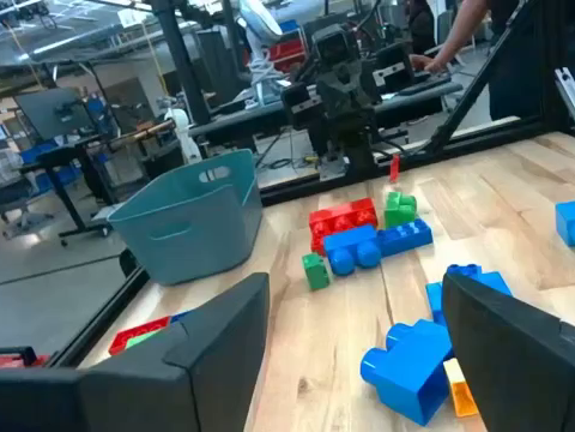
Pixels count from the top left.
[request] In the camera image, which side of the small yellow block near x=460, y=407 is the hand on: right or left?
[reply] left
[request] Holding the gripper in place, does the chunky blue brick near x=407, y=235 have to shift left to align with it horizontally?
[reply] yes
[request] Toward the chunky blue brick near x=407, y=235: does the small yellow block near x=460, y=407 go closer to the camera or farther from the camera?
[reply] farther
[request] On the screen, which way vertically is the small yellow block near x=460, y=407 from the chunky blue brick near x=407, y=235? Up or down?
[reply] down
